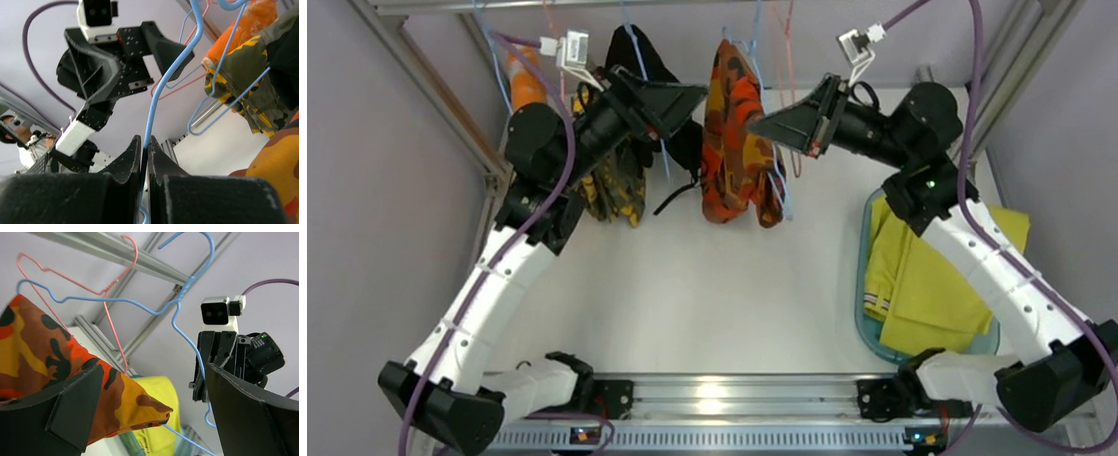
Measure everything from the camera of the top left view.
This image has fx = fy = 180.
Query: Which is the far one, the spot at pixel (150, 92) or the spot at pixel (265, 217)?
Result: The spot at pixel (150, 92)
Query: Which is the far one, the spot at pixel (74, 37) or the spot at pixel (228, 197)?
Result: The spot at pixel (74, 37)
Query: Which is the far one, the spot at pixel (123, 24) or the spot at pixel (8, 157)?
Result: The spot at pixel (8, 157)
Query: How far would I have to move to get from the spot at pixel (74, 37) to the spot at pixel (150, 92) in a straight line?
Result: About 56.5 cm
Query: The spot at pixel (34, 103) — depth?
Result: About 77.8 cm
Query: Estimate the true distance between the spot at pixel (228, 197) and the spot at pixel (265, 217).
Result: About 0.6 cm
